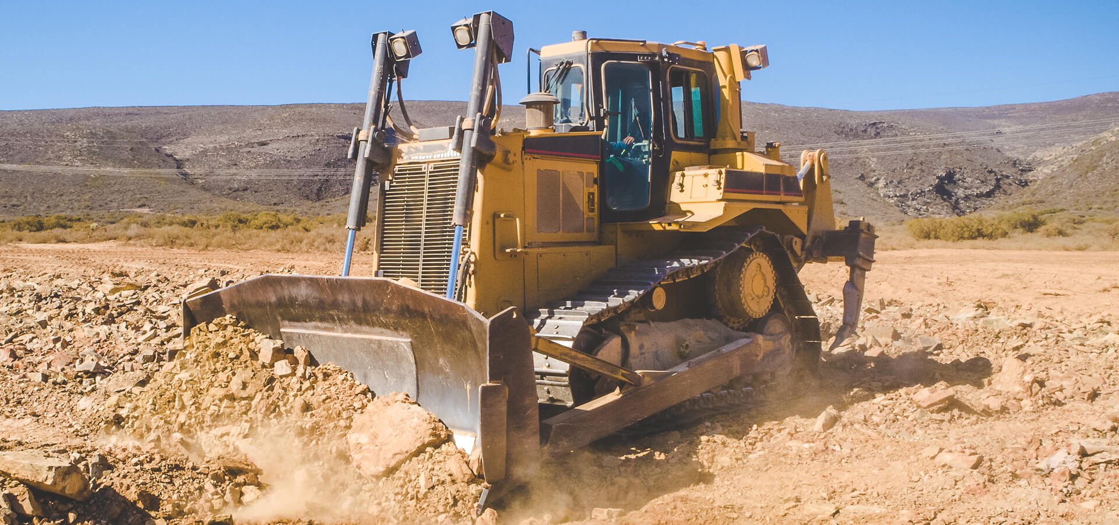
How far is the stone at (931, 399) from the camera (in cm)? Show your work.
Edge pixels: (913, 400), (956, 392)
Physical span ≈ 35.1 cm
Span in pixels = sqrt((956 - 913)^2 + (400 - 392)^2) = 44 px
Focal length ≈ 890 px
Depth = focal length * physical span / span in pixels = 890 * 35.1 / 44 = 710.0 cm
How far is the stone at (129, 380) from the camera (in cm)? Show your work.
Edge pixels: (104, 385), (147, 377)
Physical span ≈ 38.5 cm
Span in pixels = sqrt((147 - 104)^2 + (385 - 377)^2) = 44 px
Depth = focal length * physical span / span in pixels = 890 * 38.5 / 44 = 778.8 cm
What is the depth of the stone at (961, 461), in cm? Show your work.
Edge pixels: (935, 457), (981, 463)
Physical span ≈ 29.4 cm
Span in pixels = sqrt((981 - 935)^2 + (463 - 457)^2) = 46 px
Depth = focal length * physical span / span in pixels = 890 * 29.4 / 46 = 568.8 cm
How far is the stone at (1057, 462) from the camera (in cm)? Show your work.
Edge pixels: (1035, 466), (1079, 466)
Physical span ≈ 27.5 cm
Span in pixels = 1079 - 1035 = 44 px
Depth = focal length * physical span / span in pixels = 890 * 27.5 / 44 = 556.2 cm
